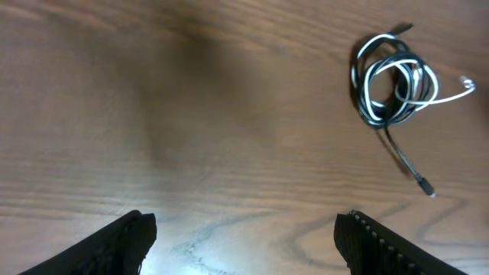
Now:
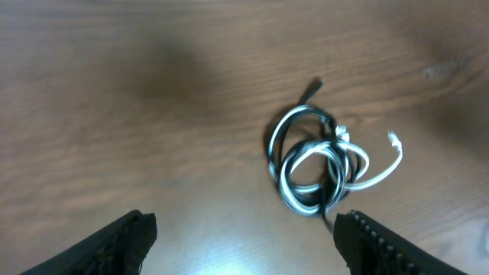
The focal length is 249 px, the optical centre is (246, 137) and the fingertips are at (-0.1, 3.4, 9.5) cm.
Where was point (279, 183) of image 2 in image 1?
[361, 88]
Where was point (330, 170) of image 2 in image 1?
[396, 93]
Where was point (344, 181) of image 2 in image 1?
[412, 98]
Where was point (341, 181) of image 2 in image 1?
[409, 97]
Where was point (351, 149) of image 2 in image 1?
[425, 70]
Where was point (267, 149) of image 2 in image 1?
[355, 57]
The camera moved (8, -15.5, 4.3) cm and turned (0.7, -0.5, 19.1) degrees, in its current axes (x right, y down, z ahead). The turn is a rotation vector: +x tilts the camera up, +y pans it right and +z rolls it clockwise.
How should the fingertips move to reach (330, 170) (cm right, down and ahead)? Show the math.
Match in image 1: (396, 93)
Lens distortion: small
With the camera's turn undone = (396, 93) rotated by (-0.7, 0.5, -19.1) degrees = (376, 49)
Parallax in y = 49 - 170 = -121 px
Pixels from centre = 49 - 137 = -88 px
Depth = (focal length * move down - pixels from centre * move ahead) / parallax = (249 * (-15.5) - (-88) * 4.3) / (-121) = (-3859.5 - (-378.4)) / (-121) = -3481.1 / (-121) = 28.8 cm
Right of the camera = (x - centre x) * depth / focal length = (330 - 246) * 28.8 / 249 = 9.7 cm
Down from the camera = (y - centre y) * depth / focal length = (170 - 137) * 28.8 / 249 = 3.8 cm
From the fingertips = (right, down, depth) - fingertips = (9.7, 3.8, 28.8) - (-0.1, 3.4, 9.5) = (9.8, 0.4, 19.3) cm
If I closed now, would that point be between the fingertips? no
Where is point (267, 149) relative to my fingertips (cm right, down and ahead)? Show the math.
Match in image 1: (355, 57)
Lens distortion: small
With the camera's turn undone = (355, 57) rotated by (-0.7, 0.5, -19.1) degrees = (325, 29)
Parallax in y = 29 - 149 = -120 px
Pixels from centre = 29 - 137 = -108 px
Depth = (focal length * move down - pixels from centre * move ahead) / parallax = (249 * (-15.5) - (-108) * 4.3) / (-120) = (-3859.5 - (-464.4)) / (-120) = -3395.1 / (-120) = 28.3 cm
Right of the camera = (x - centre x) * depth / focal length = (267 - 246) * 28.3 / 249 = 2.4 cm
Down from the camera = (y - centre y) * depth / focal length = (149 - 137) * 28.3 / 249 = 1.4 cm
From the fingertips = (right, down, depth) - fingertips = (2.4, 1.4, 28.3) - (-0.1, 3.4, 9.5) = (2.5, -2.0, 18.8) cm
If I closed now, would that point be between the fingertips? no
